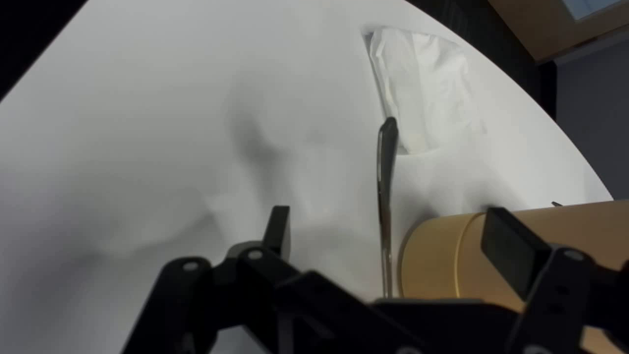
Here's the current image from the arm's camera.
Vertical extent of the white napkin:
0.022 metres
